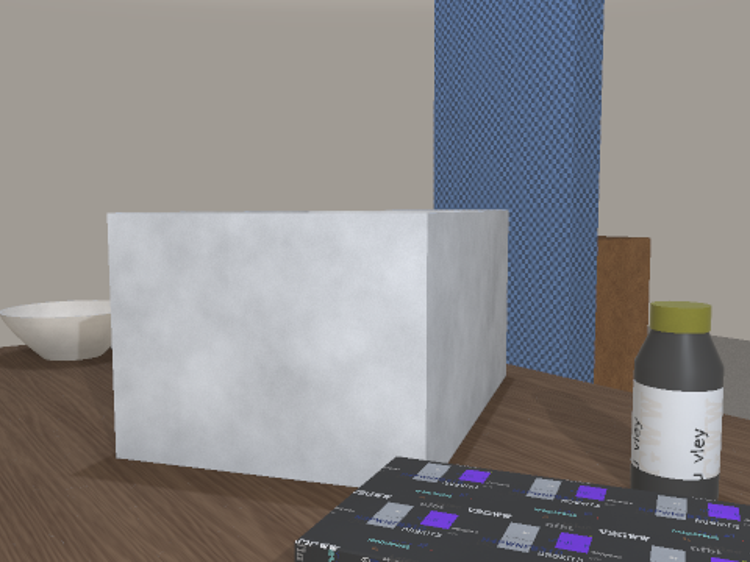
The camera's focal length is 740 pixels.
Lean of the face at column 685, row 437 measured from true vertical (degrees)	0°
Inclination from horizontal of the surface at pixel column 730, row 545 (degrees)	0°
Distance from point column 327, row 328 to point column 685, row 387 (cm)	18.7 centimeters
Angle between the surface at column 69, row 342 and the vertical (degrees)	41°
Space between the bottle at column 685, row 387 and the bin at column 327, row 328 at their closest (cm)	10.4 centimeters
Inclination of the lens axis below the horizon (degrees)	6°
